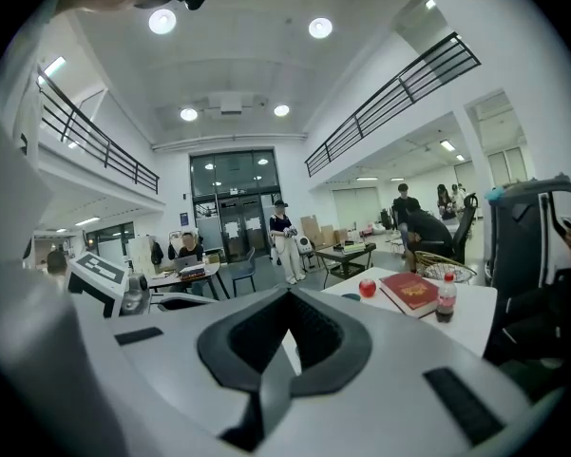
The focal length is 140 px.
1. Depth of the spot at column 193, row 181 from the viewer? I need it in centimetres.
495 cm
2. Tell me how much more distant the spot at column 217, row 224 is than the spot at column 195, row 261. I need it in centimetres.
341 cm
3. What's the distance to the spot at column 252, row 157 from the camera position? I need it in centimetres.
561 cm
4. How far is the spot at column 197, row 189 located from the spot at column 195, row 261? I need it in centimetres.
438 cm
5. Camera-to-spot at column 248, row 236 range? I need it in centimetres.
552 cm
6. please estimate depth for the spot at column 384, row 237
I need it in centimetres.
498 cm
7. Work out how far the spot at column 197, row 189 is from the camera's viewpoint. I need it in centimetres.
499 cm
